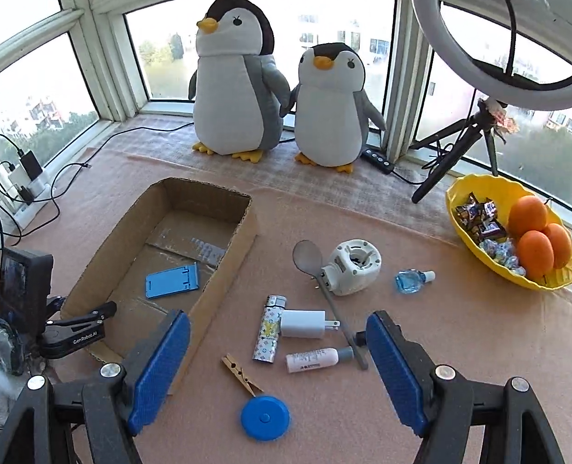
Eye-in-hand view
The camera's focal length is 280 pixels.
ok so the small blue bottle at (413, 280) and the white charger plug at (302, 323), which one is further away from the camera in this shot the small blue bottle
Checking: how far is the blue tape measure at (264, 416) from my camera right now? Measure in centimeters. 24.0 cm
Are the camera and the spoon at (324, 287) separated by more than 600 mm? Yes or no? no
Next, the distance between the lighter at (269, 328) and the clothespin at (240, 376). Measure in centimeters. 6.3 cm
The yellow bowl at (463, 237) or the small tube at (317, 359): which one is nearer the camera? the small tube
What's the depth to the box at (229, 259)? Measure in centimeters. 31.8 cm
